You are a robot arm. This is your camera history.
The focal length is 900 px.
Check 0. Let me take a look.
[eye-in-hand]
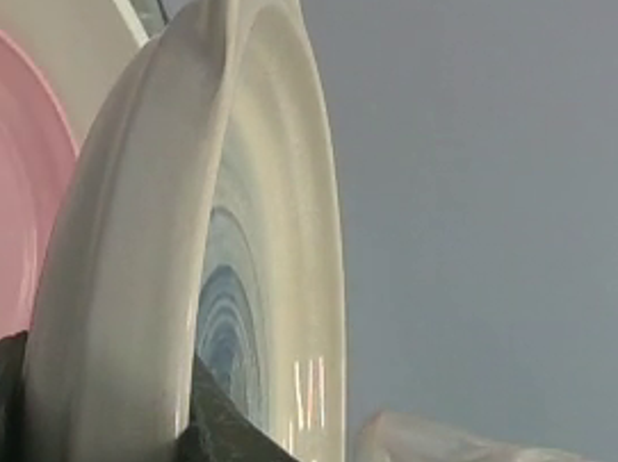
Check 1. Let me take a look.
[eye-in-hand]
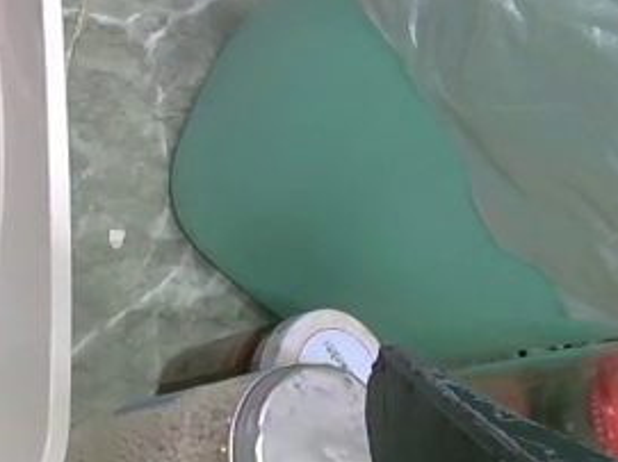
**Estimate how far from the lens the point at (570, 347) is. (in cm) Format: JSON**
{"value_cm": 43.3}

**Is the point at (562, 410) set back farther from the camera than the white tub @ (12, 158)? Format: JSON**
{"value": true}

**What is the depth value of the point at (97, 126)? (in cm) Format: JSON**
{"value_cm": 43.6}

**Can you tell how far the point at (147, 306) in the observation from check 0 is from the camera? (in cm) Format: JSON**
{"value_cm": 10.5}

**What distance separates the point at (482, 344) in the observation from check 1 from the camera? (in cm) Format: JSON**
{"value_cm": 41.4}

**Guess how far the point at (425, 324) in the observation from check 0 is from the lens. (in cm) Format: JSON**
{"value_cm": 64.4}

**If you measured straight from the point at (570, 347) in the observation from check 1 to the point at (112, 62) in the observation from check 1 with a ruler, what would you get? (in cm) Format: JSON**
{"value_cm": 26.0}

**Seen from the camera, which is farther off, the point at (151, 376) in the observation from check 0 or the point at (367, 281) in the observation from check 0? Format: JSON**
{"value": "point at (367, 281) in the observation from check 0"}

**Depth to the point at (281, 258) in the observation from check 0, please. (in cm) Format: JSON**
{"value_cm": 25.4}

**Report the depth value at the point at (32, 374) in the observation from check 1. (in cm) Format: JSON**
{"value_cm": 31.0}

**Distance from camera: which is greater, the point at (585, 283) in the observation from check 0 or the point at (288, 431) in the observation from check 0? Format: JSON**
{"value": "point at (585, 283) in the observation from check 0"}

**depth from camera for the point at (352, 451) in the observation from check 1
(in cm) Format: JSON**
{"value_cm": 28.6}

